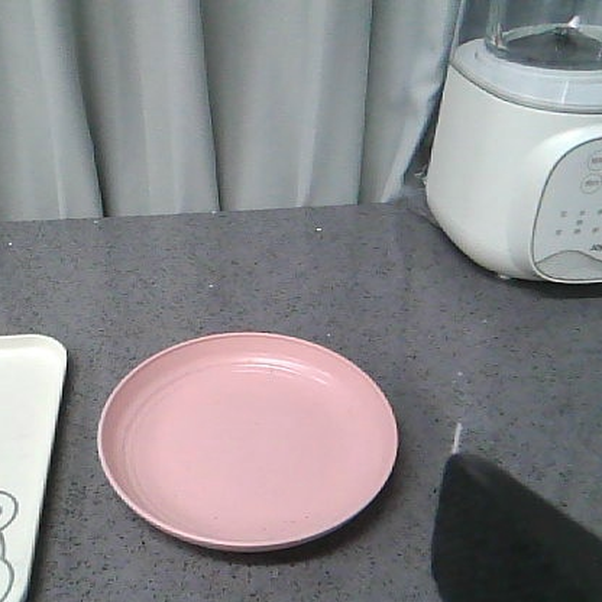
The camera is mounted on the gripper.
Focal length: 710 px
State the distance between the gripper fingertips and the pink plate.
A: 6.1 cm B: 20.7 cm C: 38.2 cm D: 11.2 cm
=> C: 38.2 cm
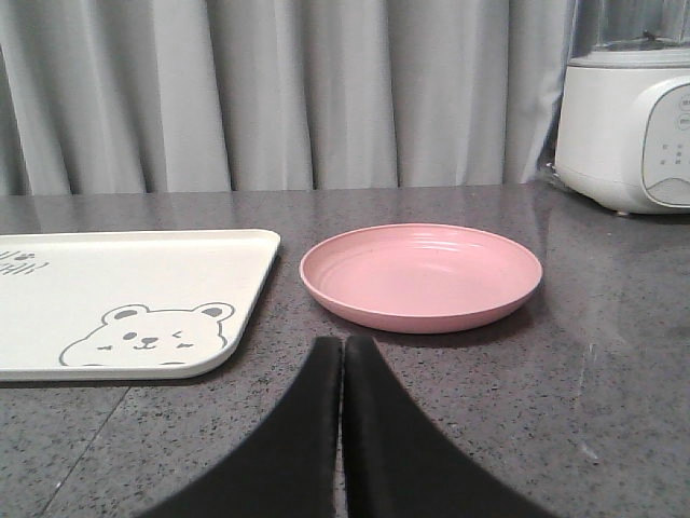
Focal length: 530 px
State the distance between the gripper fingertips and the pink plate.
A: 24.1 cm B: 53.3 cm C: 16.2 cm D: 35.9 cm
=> D: 35.9 cm
